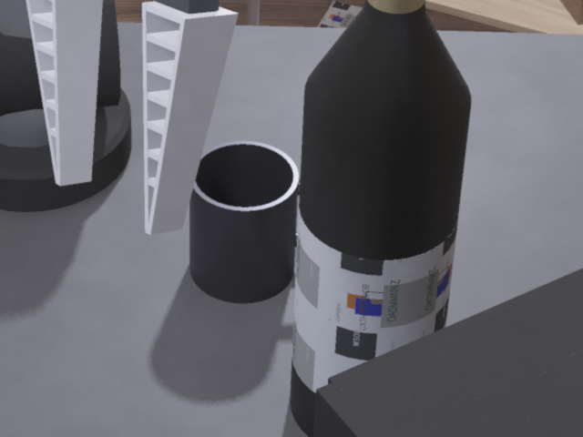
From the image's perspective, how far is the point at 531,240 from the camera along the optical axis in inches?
52.28

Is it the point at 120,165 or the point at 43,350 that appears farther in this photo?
the point at 120,165

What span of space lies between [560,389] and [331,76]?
0.835 ft

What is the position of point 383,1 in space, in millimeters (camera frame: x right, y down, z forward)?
(46, -108, 1004)

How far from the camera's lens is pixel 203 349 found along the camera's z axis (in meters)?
1.242

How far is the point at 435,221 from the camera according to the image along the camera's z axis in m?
1.072

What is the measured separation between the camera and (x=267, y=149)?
1270 millimetres

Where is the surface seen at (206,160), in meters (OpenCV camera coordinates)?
(-0.053, -0.036, 1.265)

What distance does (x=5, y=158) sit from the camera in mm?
1319

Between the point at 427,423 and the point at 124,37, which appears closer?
the point at 427,423

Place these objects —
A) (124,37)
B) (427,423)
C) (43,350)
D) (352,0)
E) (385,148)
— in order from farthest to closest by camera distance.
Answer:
1. (352,0)
2. (124,37)
3. (43,350)
4. (385,148)
5. (427,423)

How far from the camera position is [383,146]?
1.026 metres

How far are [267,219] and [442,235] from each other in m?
0.176

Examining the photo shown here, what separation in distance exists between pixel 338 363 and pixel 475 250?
0.216 m

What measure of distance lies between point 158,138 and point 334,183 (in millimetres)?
332

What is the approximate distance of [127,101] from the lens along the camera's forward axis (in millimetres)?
1373

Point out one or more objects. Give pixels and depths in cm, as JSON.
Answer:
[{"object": "mug", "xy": [243, 237], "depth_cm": 123.7}]

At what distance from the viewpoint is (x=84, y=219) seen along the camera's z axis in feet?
4.361
